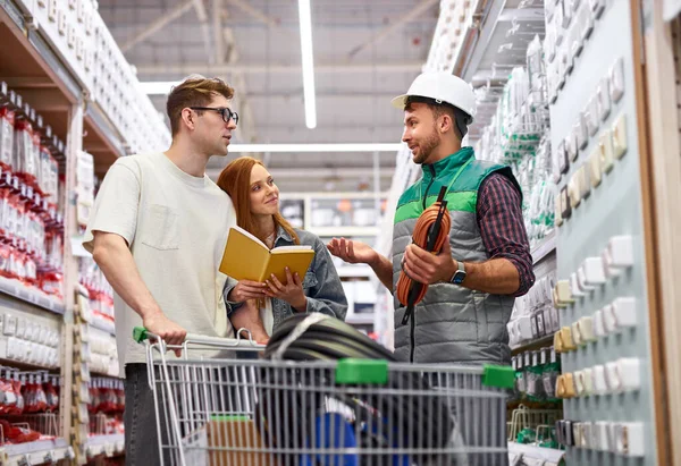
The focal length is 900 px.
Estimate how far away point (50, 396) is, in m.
4.805
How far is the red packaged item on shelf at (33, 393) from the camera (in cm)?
450.4
